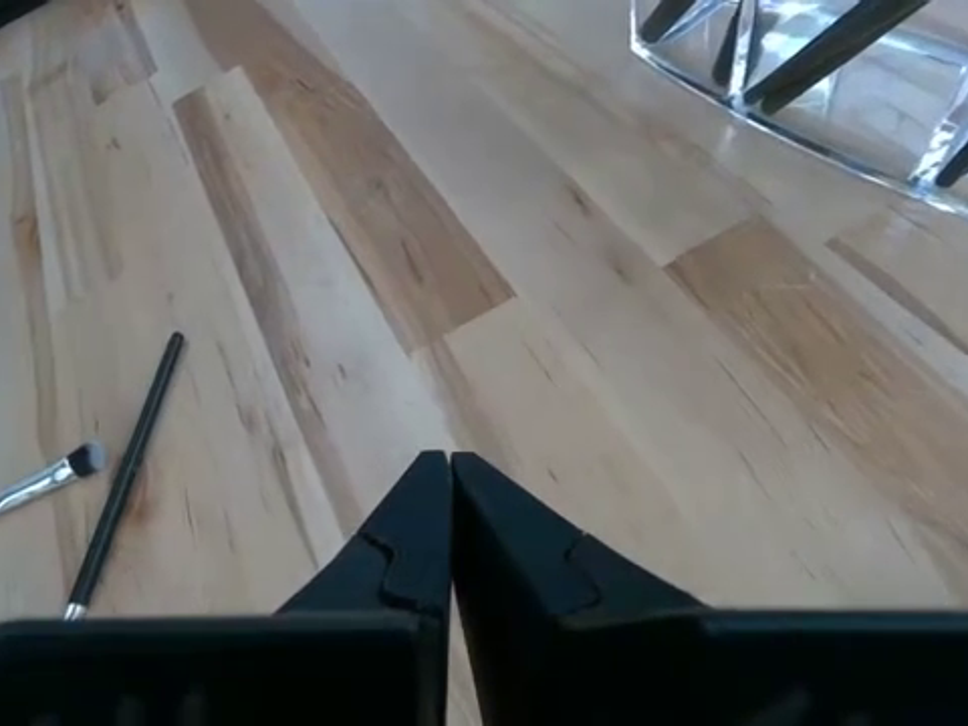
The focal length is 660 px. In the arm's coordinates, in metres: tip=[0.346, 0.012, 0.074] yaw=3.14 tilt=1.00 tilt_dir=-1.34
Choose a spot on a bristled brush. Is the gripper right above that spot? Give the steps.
Bristled brush: pixel (81, 464)
Going straight down, the gripper lands at: (539, 601)
Error right in the image: about -0.157 m
Error up in the image: about 0.059 m
Image right, in the arm's axes = (cos(yaw), sin(yaw)) = (cos(3.14), sin(3.14)) = (-1.000, 0.002)
Image up, in the arm's axes = (-sin(yaw), cos(yaw)) = (-0.002, -1.000)
Move = error right * image right + error up * image up = -0.157 * (-1.000, 0.002) + 0.059 * (-0.002, -1.000) = (0.157, -0.059) m
Goal = tip + move = (0.346, 0.012) + (0.157, -0.059) = (0.503, -0.047) m
Length of the move = sqrt(0.157^2 + (-0.059)^2) = 0.168 m
Lined up (within 0.02 m)? 0.168 >= 0.02, so no
